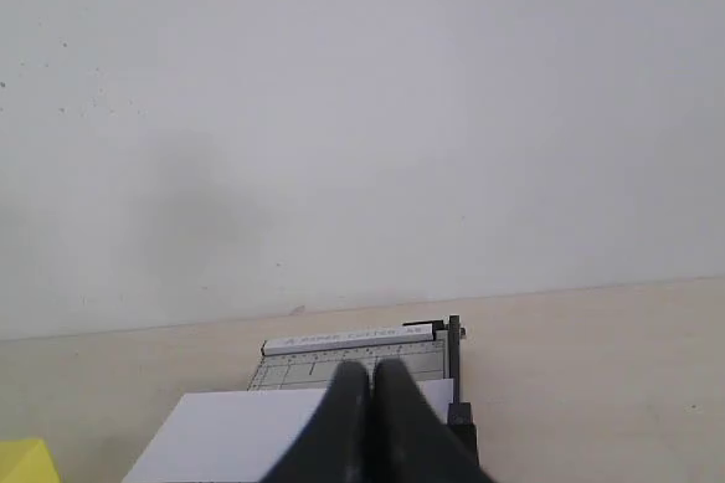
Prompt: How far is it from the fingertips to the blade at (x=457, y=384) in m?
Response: 0.374 metres

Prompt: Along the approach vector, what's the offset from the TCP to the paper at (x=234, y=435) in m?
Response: 0.292 metres

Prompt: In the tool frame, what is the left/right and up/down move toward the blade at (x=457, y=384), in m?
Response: 0.069 metres right, then 0.202 metres down

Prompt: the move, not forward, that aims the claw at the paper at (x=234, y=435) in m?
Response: 0.105 metres left, then 0.236 metres down

